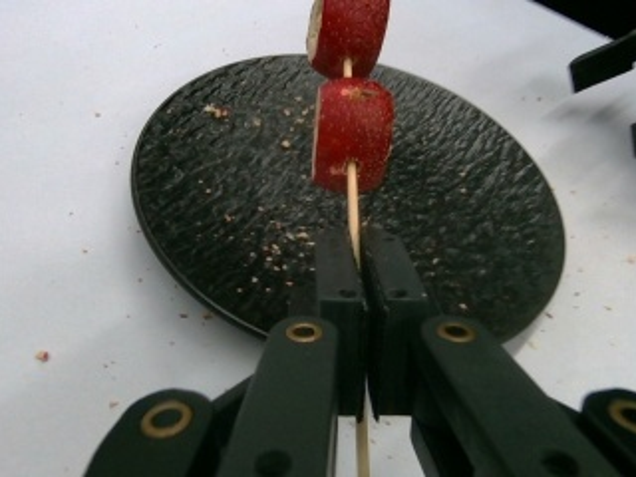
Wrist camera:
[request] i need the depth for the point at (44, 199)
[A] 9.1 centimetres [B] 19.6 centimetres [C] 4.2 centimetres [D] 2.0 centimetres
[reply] B
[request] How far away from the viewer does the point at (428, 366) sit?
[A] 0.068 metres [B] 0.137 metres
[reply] A
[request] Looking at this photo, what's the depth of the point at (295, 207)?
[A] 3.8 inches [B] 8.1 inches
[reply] B
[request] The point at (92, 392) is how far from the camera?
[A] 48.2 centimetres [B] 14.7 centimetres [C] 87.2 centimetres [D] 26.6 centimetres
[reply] B
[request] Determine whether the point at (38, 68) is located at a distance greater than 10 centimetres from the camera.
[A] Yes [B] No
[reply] A
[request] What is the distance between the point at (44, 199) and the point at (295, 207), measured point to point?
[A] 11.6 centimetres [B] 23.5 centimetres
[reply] A
